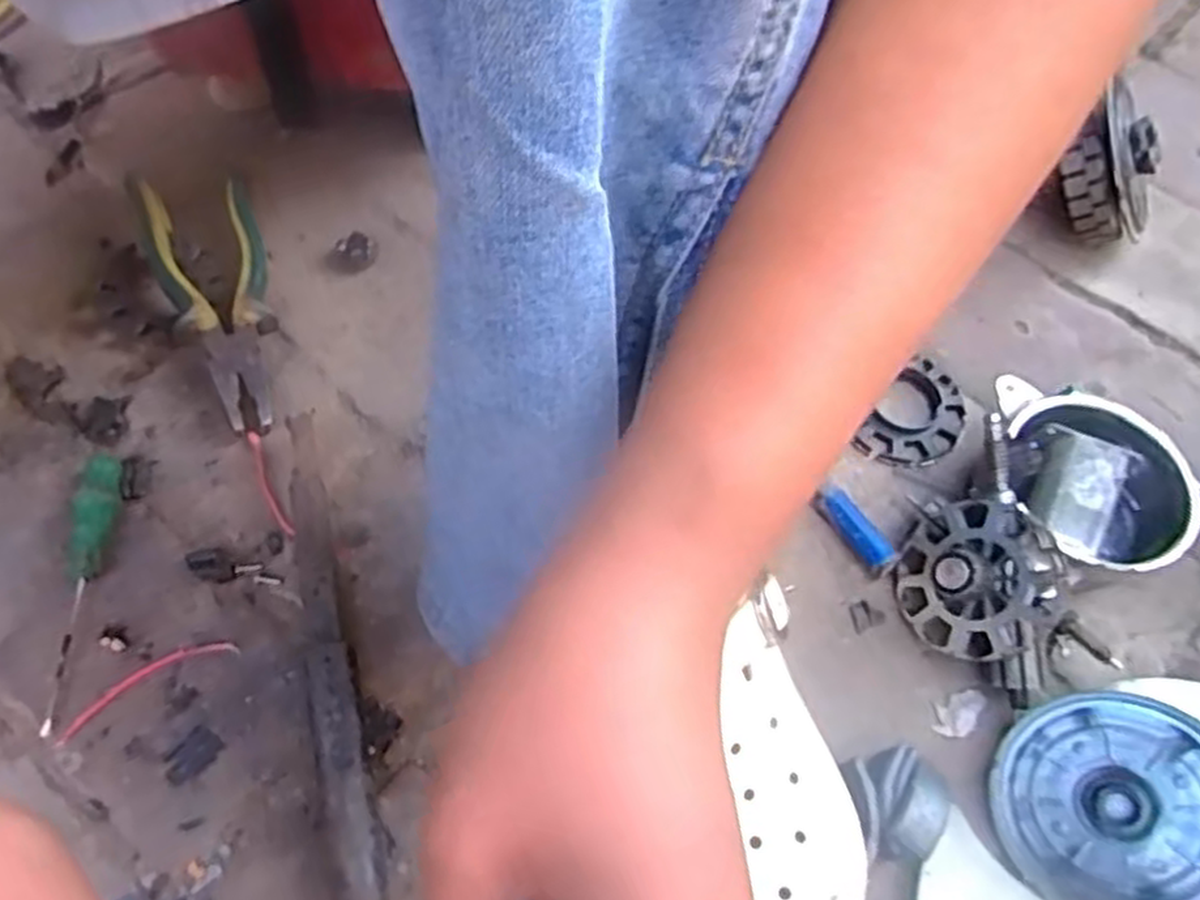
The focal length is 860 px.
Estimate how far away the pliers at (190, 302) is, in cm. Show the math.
Edges: (148, 183), (238, 432)
Actual span across the line of sight ≈ 16.0 cm
Span in the image = √((238 − 148)² + (432 − 183)²) = 265 px
Depth = focal length × actual span ÷ span in the image = 860 × 16.0 ÷ 265 = 51.9 cm
